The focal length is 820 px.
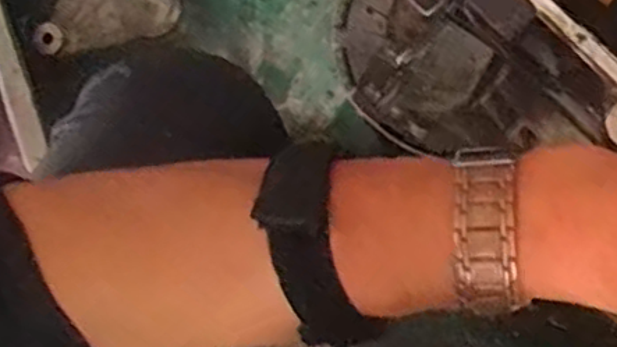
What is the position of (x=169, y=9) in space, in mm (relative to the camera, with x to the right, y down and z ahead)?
(-136, -160, 800)

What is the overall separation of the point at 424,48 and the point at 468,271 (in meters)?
0.293

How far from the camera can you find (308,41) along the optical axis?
0.827 meters

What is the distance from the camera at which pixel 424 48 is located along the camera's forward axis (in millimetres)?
529

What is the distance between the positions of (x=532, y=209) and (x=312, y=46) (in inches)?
23.23

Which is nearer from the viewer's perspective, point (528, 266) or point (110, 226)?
point (528, 266)

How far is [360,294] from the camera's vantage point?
27.7 centimetres

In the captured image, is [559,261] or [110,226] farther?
[110,226]

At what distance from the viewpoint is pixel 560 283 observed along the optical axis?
25.3 centimetres

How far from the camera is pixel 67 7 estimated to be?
762 millimetres

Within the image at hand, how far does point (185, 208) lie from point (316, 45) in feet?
1.789

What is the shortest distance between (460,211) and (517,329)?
0.542m

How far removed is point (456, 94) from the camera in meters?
0.589

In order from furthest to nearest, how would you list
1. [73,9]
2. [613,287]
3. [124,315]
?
[73,9] → [124,315] → [613,287]

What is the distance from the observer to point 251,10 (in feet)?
2.737

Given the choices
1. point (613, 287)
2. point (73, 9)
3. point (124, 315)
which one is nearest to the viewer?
point (613, 287)

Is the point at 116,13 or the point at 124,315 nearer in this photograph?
the point at 124,315

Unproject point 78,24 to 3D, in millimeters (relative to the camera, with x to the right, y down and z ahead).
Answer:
(-217, -141, 776)

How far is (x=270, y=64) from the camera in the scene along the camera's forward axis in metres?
0.834

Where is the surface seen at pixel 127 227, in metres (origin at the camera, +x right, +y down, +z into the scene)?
(-0.064, 0.019, 0.293)

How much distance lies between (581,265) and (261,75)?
0.618 meters

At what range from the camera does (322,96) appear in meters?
0.817

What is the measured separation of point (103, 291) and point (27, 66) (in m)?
0.538
